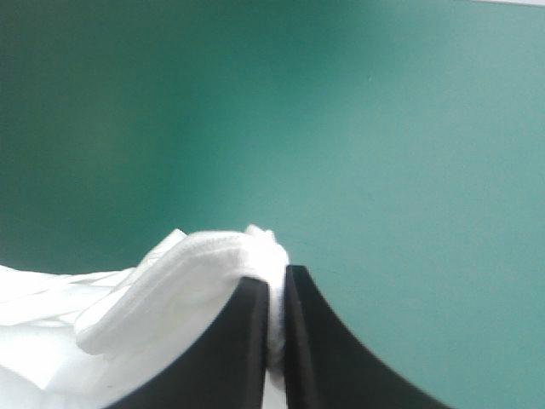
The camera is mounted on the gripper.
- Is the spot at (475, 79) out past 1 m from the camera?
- No
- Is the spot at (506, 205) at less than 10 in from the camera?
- No
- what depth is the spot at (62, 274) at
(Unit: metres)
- 0.42 m
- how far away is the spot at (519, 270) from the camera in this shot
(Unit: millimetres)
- 396 mm
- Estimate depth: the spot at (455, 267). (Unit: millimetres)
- 401 mm
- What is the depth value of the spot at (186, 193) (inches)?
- 18 in
